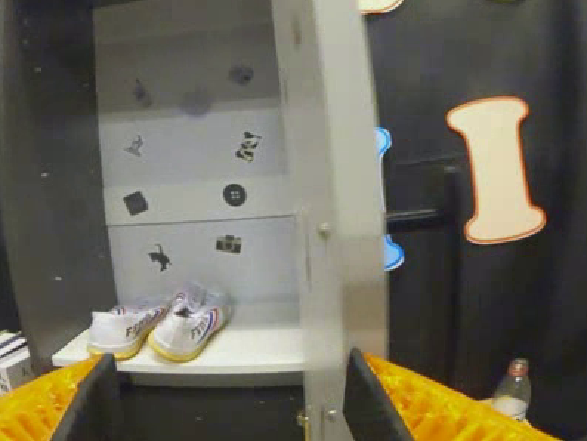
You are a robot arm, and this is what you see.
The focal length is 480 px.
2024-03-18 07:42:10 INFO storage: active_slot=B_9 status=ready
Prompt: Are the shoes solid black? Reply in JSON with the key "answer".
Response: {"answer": "no"}

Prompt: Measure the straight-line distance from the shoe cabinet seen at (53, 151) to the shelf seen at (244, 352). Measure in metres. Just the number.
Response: 0.408

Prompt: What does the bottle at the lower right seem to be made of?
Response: It seems to be made of clear plastic.

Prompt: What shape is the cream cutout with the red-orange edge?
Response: It is shaped like a capital letter I.

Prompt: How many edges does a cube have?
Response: Twelve edges

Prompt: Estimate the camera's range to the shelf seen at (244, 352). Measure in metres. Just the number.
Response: 0.570

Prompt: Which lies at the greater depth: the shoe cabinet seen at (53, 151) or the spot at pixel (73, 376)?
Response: shoe cabinet seen at (53, 151)

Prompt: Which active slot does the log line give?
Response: The active slot is B_9.

